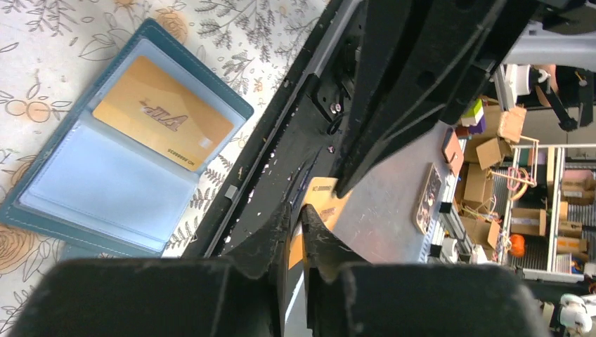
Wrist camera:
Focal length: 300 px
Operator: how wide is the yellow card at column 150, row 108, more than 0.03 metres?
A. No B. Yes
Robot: B. Yes
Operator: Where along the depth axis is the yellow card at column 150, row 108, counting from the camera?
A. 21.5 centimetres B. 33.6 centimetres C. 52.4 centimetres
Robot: A. 21.5 centimetres
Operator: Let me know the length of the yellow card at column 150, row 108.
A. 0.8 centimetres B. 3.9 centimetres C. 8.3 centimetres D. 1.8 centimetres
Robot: C. 8.3 centimetres
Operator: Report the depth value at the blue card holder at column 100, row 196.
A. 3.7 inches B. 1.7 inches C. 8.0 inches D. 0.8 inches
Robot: C. 8.0 inches
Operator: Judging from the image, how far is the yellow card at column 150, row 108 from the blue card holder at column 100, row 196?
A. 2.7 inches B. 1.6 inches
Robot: A. 2.7 inches
